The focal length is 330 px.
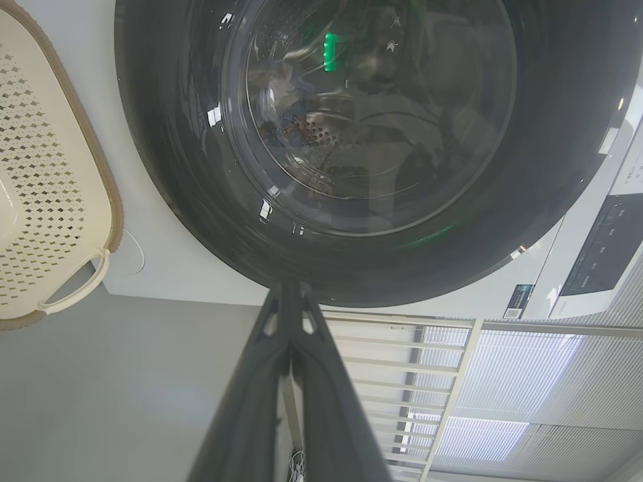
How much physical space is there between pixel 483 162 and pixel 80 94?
0.449 m

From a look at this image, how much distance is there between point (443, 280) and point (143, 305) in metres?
0.601

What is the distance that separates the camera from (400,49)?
0.314m

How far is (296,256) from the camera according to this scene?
1.305ft

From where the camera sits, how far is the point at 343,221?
0.396 metres

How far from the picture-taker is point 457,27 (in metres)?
0.294

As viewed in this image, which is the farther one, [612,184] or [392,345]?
[392,345]

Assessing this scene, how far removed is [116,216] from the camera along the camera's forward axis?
1.341 feet

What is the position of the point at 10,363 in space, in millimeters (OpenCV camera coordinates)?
(-404, 160, 386)

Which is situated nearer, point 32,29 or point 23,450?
point 32,29

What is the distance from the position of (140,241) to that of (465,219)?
1.406 ft

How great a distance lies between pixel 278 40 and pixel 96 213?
31.4 cm

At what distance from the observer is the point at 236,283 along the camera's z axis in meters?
0.478

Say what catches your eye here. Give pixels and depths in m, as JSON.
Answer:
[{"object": "door", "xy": [191, 167], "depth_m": 0.344}]

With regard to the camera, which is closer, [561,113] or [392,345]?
[561,113]

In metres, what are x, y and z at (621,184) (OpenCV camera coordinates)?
(0.311, -0.059, 0.346)

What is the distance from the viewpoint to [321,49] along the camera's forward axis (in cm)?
32.1

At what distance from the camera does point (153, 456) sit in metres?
0.708
